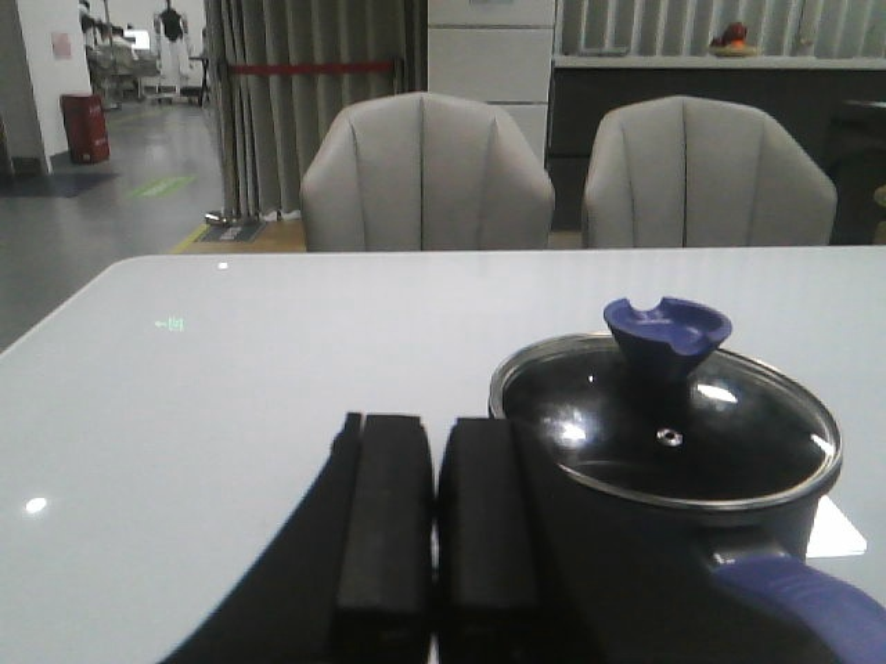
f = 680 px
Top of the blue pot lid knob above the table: 14.1cm
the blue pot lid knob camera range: 31.6cm
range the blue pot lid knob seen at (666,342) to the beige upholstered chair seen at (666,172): 115.4cm
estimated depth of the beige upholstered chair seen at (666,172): 138.0cm
